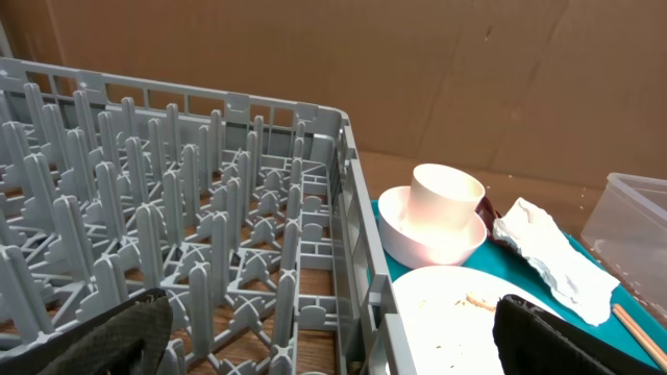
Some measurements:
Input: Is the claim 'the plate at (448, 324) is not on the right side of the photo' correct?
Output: no
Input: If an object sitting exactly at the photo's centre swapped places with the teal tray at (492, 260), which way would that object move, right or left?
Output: right
